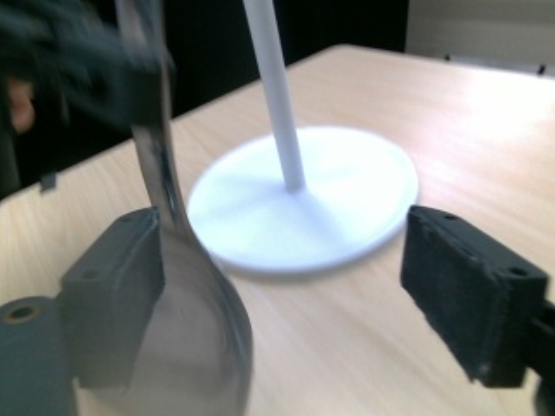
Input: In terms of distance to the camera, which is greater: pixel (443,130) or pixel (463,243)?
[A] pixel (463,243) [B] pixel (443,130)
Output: B
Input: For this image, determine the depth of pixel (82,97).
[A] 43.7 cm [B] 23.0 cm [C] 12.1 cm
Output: C
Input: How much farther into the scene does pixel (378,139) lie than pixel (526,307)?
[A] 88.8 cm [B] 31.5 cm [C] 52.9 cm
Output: B
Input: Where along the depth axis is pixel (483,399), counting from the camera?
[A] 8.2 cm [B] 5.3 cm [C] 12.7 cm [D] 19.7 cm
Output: D
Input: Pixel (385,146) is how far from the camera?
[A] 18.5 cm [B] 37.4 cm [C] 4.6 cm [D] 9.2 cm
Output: B
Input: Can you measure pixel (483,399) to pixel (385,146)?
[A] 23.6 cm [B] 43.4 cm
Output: A
